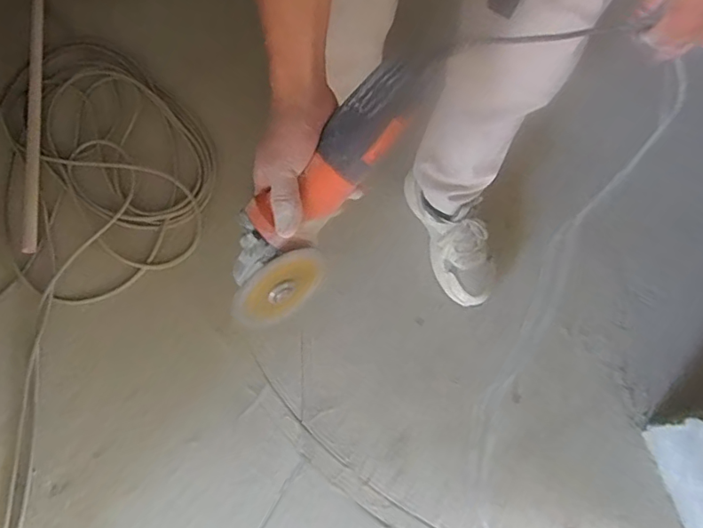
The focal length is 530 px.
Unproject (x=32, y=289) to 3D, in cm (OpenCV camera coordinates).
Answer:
(-60.4, 4.9, 94.1)

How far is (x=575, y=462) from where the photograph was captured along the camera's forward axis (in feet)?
3.337

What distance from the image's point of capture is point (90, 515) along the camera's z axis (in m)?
0.874

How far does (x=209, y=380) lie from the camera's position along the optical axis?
96.3 cm

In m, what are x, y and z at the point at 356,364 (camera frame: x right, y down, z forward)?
(0.004, 0.181, 1.018)

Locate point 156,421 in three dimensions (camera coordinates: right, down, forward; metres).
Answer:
(-0.346, 0.276, 0.930)

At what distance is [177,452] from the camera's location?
3.022 ft

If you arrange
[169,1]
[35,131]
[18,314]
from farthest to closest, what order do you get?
[169,1] > [35,131] > [18,314]

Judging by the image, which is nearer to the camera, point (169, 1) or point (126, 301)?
point (126, 301)

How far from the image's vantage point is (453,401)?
99.8 centimetres

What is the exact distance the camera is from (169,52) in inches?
45.44

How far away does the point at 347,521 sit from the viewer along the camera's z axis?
0.938m

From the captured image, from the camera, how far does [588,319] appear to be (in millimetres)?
1114

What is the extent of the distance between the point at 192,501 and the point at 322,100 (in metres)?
0.740

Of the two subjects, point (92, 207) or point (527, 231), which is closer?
point (92, 207)

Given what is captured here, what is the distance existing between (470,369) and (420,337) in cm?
10.3

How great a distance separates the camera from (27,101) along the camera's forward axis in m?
1.051

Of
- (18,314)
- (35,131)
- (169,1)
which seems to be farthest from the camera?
(169,1)

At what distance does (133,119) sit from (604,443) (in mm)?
1104

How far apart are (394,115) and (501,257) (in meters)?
0.681

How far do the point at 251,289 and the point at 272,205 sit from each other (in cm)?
7.9

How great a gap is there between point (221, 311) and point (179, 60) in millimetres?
607

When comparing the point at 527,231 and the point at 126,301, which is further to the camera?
the point at 527,231
